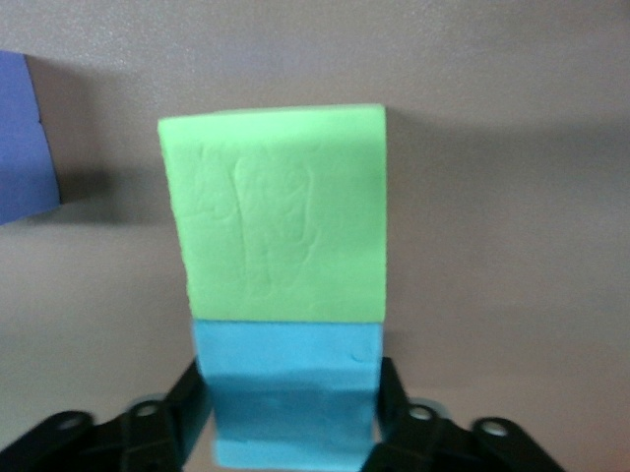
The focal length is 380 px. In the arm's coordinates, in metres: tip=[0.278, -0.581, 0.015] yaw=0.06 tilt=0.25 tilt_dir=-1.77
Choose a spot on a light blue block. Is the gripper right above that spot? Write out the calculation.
Light blue block: at (285, 393)
Where the gripper would land: (294, 384)
Offset right in the image ≈ 0.003 m
Offset up in the image ≈ 0.026 m, ignoring height (the point only appears below the landing spot because of the viewpoint)
Image right, in the arm's axes = (cos(yaw), sin(yaw)) = (cos(0.06), sin(0.06)) = (0.998, 0.060)
Image up, in the arm's axes = (-sin(yaw), cos(yaw)) = (-0.060, 0.998)
Move = offset right * image right + offset up * image up = 0.003 * (0.998, 0.060) + 0.026 * (-0.060, 0.998) = (0.001, 0.026) m
Target = tip + move = (0.278, -0.581) + (0.001, 0.026) = (0.279, -0.555) m
Length of the move = sqrt(0.001^2 + 0.026^2) = 0.026 m
Lined up (within 0.02 m)? 0.026 >= 0.02, so no
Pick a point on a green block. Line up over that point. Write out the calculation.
Green block: at (276, 211)
Where the gripper would land: (294, 384)
Offset right in the image ≈ 0.003 m
Offset up in the image ≈ 0.087 m
Image right, in the arm's axes = (cos(yaw), sin(yaw)) = (cos(0.06), sin(0.06)) = (0.998, 0.060)
Image up, in the arm's axes = (-sin(yaw), cos(yaw)) = (-0.060, 0.998)
Move = offset right * image right + offset up * image up = 0.003 * (0.998, 0.060) + 0.087 * (-0.060, 0.998) = (-0.002, 0.087) m
Target = tip + move = (0.278, -0.581) + (-0.002, 0.087) = (0.276, -0.494) m
Length of the move = sqrt((-0.002)^2 + 0.087^2) = 0.087 m
Lined up to begin with (within 0.02 m)? 0.087 >= 0.02, so no
